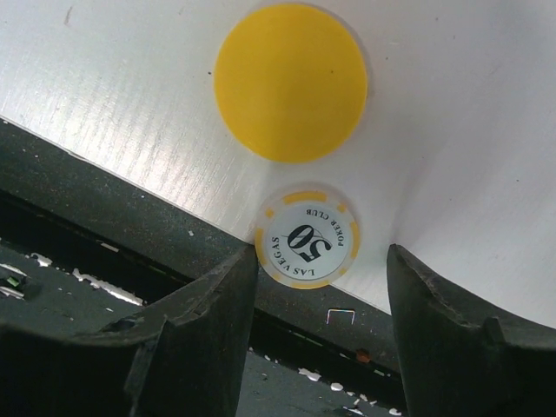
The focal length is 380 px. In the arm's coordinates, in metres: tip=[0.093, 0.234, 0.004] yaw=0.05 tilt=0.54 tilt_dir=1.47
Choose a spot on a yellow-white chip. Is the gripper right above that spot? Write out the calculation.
Yellow-white chip: pixel (306, 238)
Where the gripper would land: (322, 251)
Offset right in the picture ≈ -0.007 m
Offset up in the picture ≈ 0.008 m
Picture right, in the arm's axes = (cos(yaw), sin(yaw)) = (cos(0.05), sin(0.05)) = (0.999, 0.050)
Picture up, in the arm's axes = (-sin(yaw), cos(yaw)) = (-0.050, 0.999)
Move = offset right × picture right + offset up × picture up = -0.007 × (0.999, 0.050) + 0.008 × (-0.050, 0.999) = (-0.007, 0.008) m
Target = tip + move = (0.093, 0.234) + (-0.007, 0.008) = (0.086, 0.242) m
Length of the move = √((-0.007)² + 0.008²) = 0.011 m
Lined up (within 0.02 m)? 0.011 < 0.02, so yes
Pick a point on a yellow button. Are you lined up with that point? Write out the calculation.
Yellow button: pixel (291, 69)
Where the gripper would land: (322, 251)
Offset right in the picture ≈ -0.010 m
Offset up in the picture ≈ 0.069 m
Picture right, in the arm's axes = (cos(yaw), sin(yaw)) = (cos(0.05), sin(0.05)) = (0.999, 0.050)
Picture up, in the arm's axes = (-sin(yaw), cos(yaw)) = (-0.050, 0.999)
Move = offset right × picture right + offset up × picture up = -0.010 × (0.999, 0.050) + 0.069 × (-0.050, 0.999) = (-0.013, 0.068) m
Target = tip + move = (0.093, 0.234) + (-0.013, 0.068) = (0.080, 0.302) m
Length of the move = √((-0.013)² + 0.068²) = 0.069 m
Lined up (within 0.02 m)? 0.069 ≥ 0.02, so no
